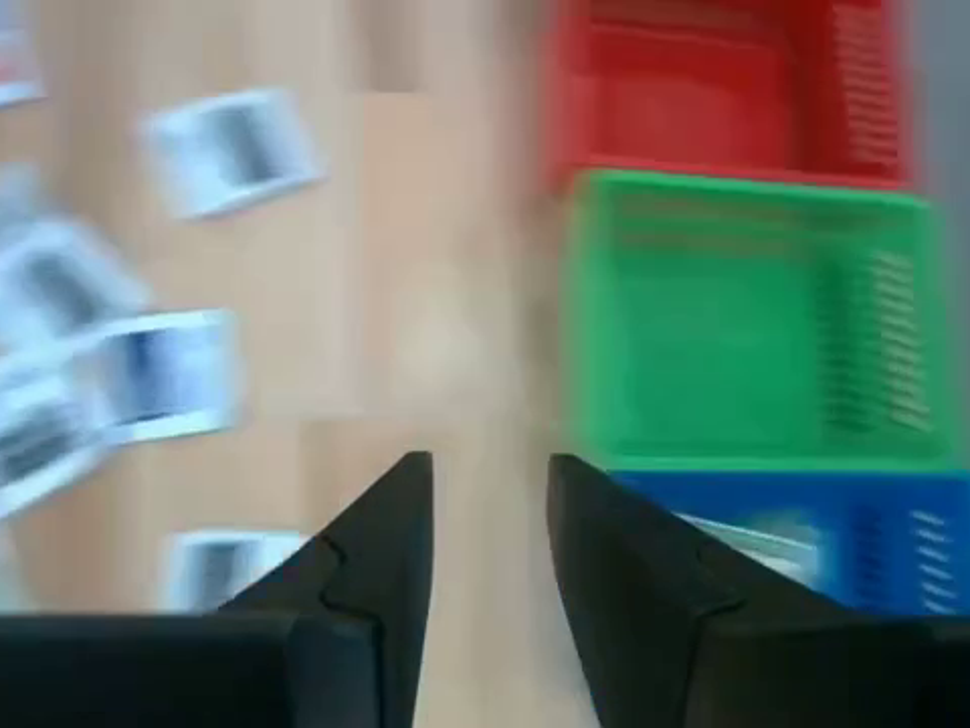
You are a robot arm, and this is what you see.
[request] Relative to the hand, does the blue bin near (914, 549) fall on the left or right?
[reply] Right
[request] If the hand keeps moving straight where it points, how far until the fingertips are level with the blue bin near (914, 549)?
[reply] Approximately 13.1 cm
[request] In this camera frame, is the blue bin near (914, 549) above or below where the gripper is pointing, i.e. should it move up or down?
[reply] Down
